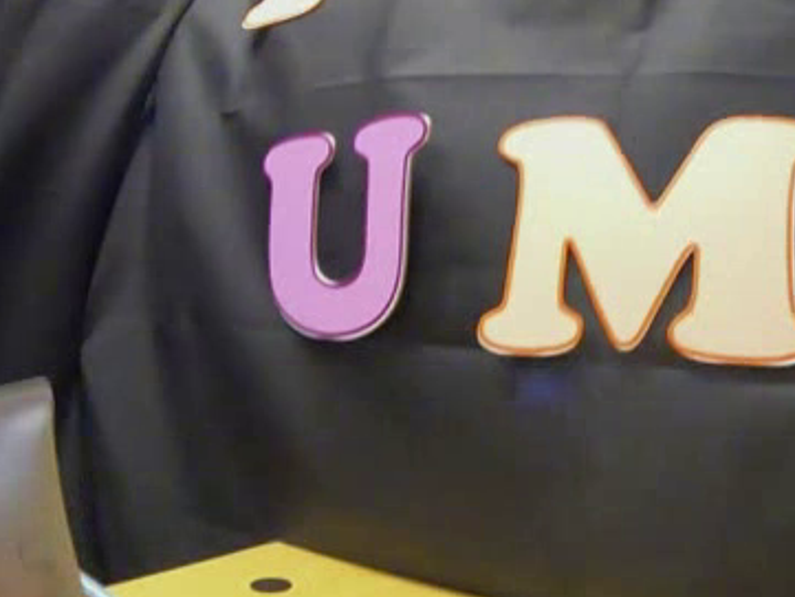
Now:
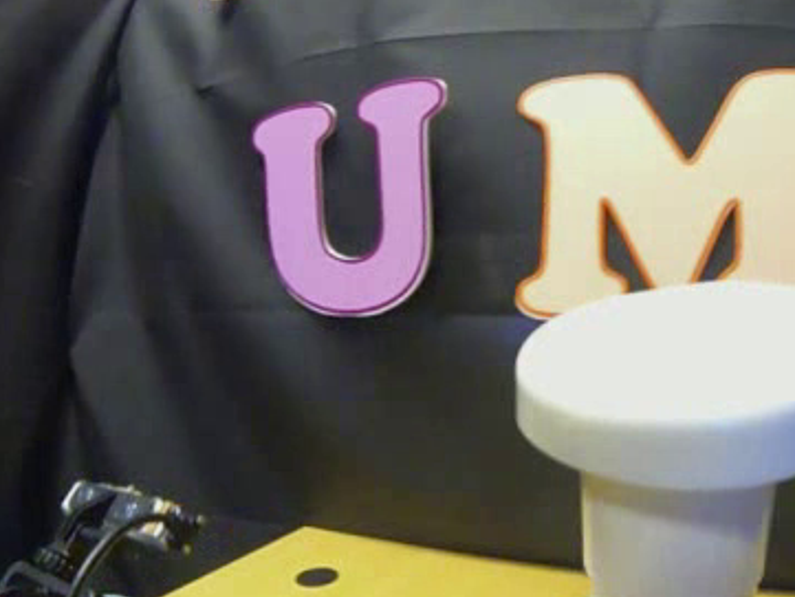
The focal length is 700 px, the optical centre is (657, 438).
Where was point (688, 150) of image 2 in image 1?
[653, 195]
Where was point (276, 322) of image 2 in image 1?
[267, 340]
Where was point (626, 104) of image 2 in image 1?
[599, 147]
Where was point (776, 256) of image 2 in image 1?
[730, 303]
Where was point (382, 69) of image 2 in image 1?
[383, 103]
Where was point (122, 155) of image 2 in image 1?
[151, 169]
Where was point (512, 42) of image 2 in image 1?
[502, 84]
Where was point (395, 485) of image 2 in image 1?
[355, 506]
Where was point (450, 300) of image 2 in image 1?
[422, 330]
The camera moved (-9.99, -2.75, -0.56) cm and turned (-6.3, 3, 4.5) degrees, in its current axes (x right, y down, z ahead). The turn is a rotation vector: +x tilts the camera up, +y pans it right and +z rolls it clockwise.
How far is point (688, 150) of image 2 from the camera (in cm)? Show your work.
Same point in image 1: (653, 195)
Lens distortion: too large to triangulate
Depth by eye: about 69.7 cm
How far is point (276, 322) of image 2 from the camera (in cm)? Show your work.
Same point in image 1: (267, 340)
Lens distortion: too large to triangulate
Depth by eye: about 80.8 cm
